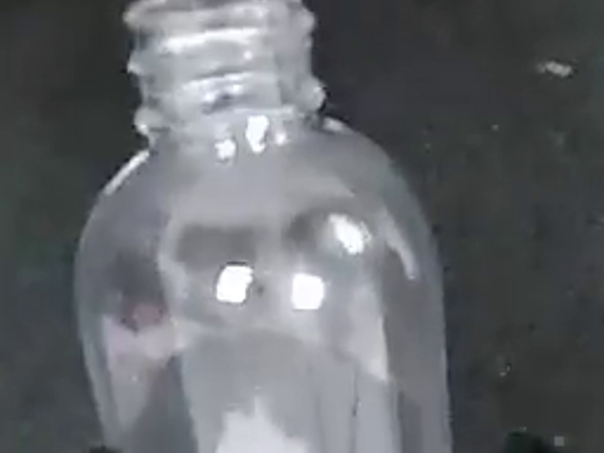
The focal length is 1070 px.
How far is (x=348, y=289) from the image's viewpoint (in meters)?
0.11

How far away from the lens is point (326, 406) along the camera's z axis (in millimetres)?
110

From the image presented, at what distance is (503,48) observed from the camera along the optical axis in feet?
0.44

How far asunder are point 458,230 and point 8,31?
0.205ft

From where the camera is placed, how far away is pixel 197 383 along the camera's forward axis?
0.11 m

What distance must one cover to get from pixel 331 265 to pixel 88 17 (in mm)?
46

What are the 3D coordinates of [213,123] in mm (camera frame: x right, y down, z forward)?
(-9, -10, 110)

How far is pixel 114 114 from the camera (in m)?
0.14

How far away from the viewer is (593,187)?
14.2 cm

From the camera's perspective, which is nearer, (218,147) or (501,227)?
(218,147)

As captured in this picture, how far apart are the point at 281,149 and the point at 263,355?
0.070 ft

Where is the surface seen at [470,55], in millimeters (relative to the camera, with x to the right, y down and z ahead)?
(20, -21, 135)

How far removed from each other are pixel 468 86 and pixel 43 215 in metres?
0.06

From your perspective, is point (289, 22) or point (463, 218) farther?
point (463, 218)

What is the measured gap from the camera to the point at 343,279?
0.11 meters

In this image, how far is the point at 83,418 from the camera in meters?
0.15

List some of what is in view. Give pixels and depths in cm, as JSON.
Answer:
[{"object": "uncapped bottle", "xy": [279, 326], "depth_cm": 10.9}]
